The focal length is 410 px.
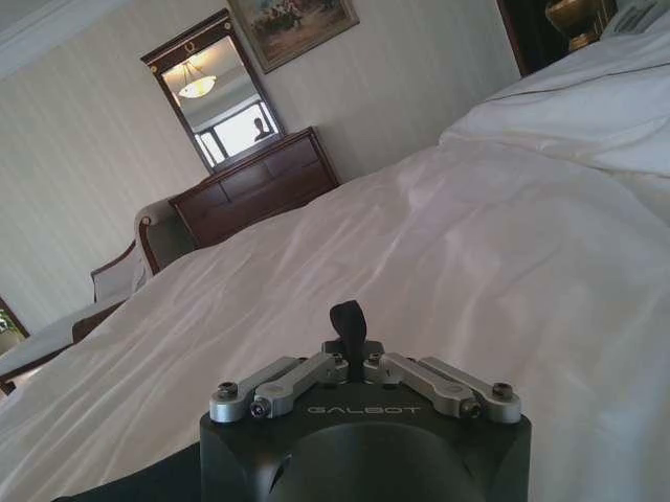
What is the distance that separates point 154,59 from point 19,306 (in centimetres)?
258.9

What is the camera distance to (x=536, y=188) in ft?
1.690

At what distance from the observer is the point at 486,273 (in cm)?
39.2

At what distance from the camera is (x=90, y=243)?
11.631 ft

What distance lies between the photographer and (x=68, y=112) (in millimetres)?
3226

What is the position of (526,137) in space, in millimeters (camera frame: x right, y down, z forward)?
(381, -229, 796)

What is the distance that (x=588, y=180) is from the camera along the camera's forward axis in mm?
495

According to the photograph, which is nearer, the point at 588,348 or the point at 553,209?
the point at 588,348

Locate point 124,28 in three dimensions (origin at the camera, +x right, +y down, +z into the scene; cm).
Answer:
(-154.9, -169.5, 304.0)

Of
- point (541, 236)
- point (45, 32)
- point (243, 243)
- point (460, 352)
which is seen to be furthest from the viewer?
point (45, 32)

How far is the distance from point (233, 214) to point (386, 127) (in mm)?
1365

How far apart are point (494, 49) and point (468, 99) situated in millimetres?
390

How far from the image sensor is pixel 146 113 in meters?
3.216

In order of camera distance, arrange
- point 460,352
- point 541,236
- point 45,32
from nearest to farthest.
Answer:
point 460,352, point 541,236, point 45,32

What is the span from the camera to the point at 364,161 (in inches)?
129.63

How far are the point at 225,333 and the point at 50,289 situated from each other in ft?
12.900

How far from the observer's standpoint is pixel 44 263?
11.826 ft

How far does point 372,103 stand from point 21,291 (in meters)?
3.514

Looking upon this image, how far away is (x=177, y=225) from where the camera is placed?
10.264 ft

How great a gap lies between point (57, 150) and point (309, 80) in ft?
7.001

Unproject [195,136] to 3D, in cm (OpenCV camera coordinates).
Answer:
(-106.7, -93.1, 321.8)

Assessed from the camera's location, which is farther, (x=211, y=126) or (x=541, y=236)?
(x=211, y=126)

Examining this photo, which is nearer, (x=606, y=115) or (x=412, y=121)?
(x=606, y=115)
